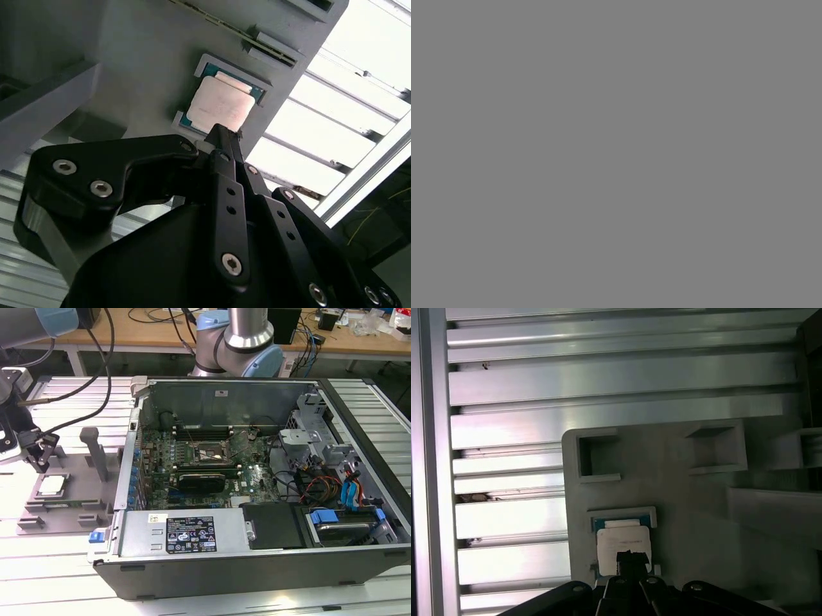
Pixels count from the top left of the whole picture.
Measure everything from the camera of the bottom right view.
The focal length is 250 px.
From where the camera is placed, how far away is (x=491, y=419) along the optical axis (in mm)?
227

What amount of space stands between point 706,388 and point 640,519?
0.133 meters

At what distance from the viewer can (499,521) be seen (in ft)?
0.734

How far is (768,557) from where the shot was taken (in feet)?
0.725

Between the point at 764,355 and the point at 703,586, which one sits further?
the point at 764,355

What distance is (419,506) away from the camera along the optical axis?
22.1 centimetres

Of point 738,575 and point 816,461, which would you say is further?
point 738,575

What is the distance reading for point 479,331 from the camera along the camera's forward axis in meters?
0.230

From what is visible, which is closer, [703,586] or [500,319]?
[703,586]

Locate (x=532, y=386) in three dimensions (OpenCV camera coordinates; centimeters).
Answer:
(-7.6, -7.1, 22.9)

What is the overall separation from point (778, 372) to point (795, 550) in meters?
0.163

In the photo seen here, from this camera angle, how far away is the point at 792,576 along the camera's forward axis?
22.1 cm

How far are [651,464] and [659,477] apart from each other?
0.013m

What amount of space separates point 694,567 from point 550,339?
24.2cm

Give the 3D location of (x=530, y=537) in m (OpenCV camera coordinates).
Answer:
(-0.076, 0.064, 0.224)

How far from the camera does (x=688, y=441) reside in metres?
0.223

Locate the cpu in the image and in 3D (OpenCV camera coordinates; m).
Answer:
[622,537], at (0.004, 0.059, 0.205)

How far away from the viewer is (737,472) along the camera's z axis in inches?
8.79
